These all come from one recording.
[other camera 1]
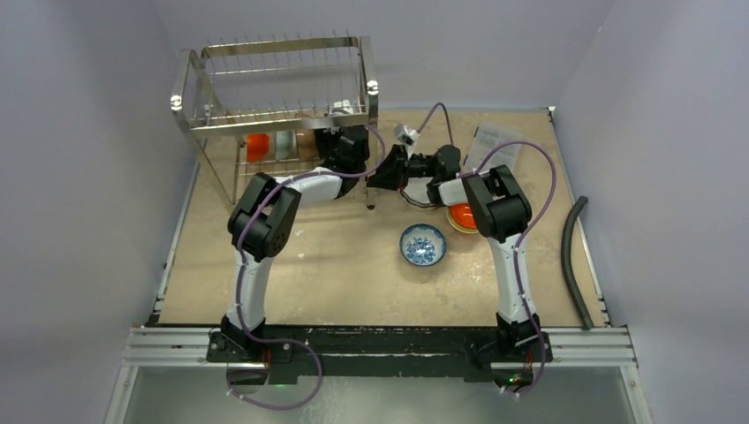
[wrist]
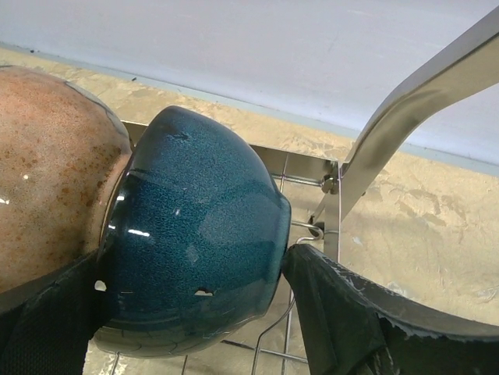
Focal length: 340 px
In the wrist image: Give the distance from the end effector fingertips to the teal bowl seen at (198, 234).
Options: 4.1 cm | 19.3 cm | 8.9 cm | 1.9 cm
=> 4.1 cm
